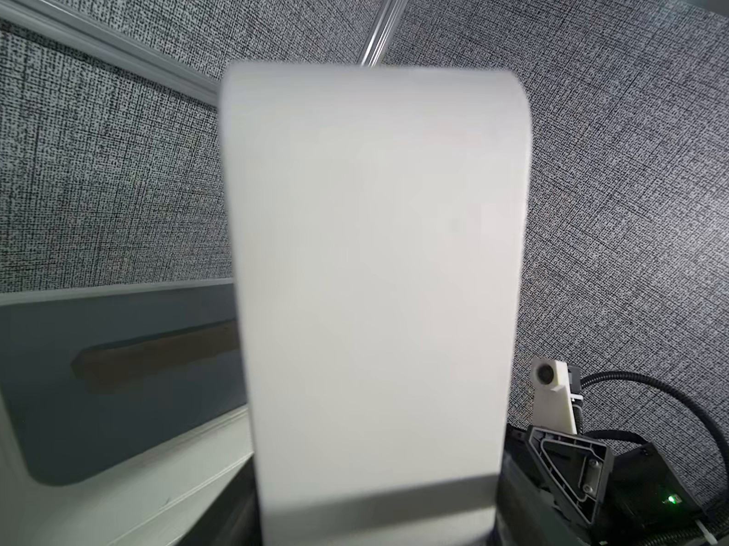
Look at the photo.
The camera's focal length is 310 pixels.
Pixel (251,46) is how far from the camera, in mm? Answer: Around 508 mm.
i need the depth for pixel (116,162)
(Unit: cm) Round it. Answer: Around 46 cm.
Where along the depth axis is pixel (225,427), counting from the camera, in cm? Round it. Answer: Around 18 cm.
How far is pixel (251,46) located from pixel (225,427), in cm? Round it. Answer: Around 55 cm.
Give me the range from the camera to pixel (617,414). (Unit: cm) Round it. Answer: Around 57 cm.
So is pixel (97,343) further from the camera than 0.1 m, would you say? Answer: Yes.
